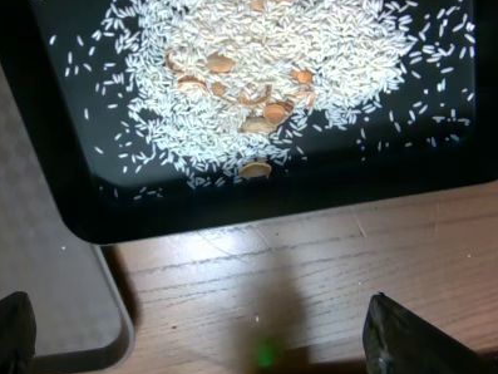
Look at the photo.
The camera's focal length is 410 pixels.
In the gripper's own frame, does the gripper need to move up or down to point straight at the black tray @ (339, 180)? Down.
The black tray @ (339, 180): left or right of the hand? Right.
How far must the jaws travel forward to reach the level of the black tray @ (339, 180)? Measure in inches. About 6.5 inches.
